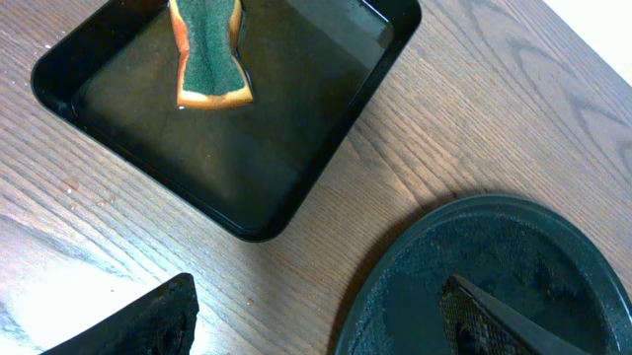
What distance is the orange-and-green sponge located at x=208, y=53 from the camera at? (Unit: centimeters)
24.0 cm

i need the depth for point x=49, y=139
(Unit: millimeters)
224 mm

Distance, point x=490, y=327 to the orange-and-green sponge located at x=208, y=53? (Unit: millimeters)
243 mm

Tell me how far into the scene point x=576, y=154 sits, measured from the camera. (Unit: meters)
0.388 m

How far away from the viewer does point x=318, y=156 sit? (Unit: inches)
11.1 in

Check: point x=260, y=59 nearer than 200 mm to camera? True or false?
false

